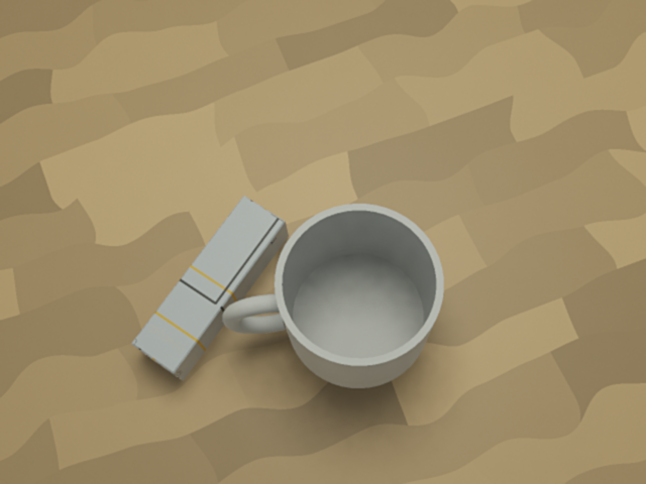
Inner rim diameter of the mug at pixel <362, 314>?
8 centimeters
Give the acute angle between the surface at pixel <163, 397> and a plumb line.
90°
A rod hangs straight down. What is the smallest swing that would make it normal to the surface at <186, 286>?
0°
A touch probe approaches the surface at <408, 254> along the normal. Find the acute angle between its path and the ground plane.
0°
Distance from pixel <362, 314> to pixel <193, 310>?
10 centimeters
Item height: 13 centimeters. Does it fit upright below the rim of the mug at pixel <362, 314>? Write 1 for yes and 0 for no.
0
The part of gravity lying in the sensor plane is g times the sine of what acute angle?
20°
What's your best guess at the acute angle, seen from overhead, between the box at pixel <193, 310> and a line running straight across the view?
56°
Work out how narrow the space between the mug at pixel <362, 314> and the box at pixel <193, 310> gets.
1 centimeter
